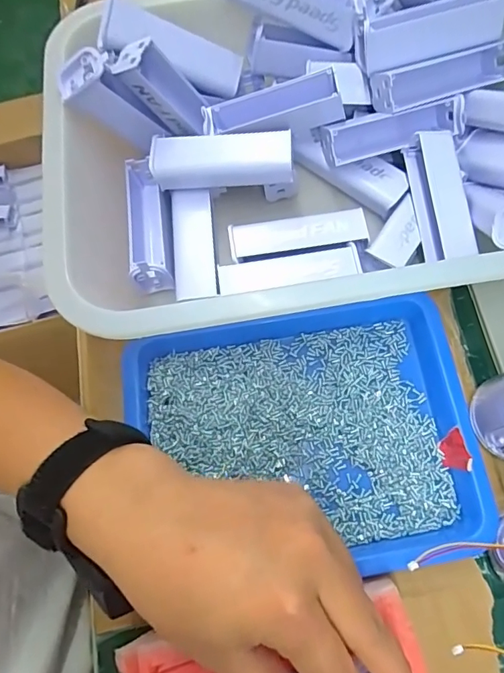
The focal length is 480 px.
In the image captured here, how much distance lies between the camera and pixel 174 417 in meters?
0.325

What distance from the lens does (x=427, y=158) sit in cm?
33.5

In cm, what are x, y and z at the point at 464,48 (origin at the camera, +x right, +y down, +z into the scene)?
(15.3, -20.5, 32.8)

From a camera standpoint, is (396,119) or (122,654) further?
(396,119)

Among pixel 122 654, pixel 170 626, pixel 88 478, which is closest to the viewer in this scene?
pixel 170 626

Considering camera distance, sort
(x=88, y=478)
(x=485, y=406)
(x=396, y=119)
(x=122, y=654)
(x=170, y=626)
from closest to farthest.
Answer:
(x=170, y=626), (x=88, y=478), (x=122, y=654), (x=485, y=406), (x=396, y=119)

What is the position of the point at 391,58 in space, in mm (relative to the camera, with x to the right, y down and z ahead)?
(99, -196, 328)

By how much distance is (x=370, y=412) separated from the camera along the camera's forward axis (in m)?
0.323

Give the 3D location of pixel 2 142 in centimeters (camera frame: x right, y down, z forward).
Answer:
(-43.4, -33.9, 87.3)

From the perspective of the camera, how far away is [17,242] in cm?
86.9

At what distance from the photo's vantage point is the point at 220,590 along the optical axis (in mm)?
190

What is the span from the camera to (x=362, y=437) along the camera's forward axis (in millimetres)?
318

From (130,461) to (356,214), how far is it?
0.233 metres

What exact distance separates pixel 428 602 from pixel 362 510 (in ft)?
0.212

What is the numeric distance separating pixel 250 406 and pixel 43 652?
0.212 m

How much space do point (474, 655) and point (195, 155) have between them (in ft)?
1.222

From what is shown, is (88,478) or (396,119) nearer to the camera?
(88,478)

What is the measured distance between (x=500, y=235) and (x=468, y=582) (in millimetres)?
216

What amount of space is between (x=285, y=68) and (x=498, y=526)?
36.0cm

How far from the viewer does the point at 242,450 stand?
31.9 cm

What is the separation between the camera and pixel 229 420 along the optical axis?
32.4 cm

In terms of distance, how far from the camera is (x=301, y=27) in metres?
0.346

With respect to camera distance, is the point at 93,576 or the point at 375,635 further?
the point at 93,576
